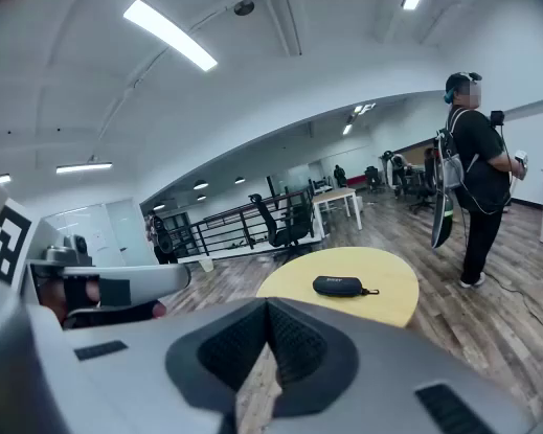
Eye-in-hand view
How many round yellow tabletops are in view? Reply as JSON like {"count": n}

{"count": 1}

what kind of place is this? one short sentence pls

It's an open office or lab space with a wood-look floor and white walls.

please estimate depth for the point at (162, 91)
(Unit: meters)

Depth: 2.44 m.

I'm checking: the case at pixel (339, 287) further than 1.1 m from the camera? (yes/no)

No.

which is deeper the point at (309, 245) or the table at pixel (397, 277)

The farther one is the point at (309, 245).

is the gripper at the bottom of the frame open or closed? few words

Mostly closed, tips together

